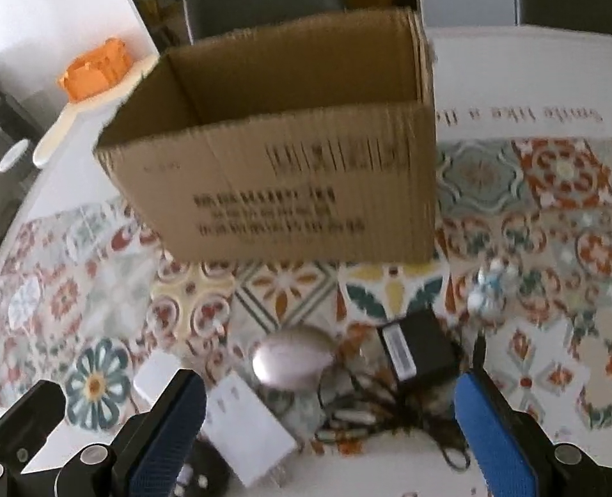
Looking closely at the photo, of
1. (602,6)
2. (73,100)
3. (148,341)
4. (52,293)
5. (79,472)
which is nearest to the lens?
(79,472)

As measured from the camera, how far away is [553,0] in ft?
1.54

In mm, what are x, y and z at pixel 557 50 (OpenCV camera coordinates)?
(372, -309, 452)

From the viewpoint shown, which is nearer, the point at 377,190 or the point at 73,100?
the point at 377,190

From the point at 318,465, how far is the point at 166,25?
4.387 feet

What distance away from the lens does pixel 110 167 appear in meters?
0.25

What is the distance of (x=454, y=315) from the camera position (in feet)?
0.91

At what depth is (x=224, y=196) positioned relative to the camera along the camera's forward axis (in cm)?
26.4

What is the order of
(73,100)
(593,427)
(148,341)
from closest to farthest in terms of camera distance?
(593,427), (148,341), (73,100)

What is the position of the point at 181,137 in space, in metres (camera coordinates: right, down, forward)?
(-0.075, -0.067, 0.223)

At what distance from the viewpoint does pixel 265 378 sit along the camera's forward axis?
0.865 ft

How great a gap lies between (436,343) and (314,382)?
8.5cm

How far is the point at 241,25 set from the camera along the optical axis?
82.7 centimetres

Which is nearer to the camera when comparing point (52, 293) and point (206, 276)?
point (206, 276)

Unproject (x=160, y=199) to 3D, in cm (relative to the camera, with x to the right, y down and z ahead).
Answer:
(-10.8, -3.7, 27.7)

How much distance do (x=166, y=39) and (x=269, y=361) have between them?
1264 millimetres

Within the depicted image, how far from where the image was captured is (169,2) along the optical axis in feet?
3.43

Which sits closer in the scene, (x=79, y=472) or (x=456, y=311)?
(x=79, y=472)

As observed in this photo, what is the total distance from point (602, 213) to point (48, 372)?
0.58 metres

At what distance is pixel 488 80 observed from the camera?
0.43m

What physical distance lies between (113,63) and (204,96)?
4.439 ft

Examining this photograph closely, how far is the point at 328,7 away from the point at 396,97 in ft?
2.08

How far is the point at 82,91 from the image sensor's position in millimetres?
1393
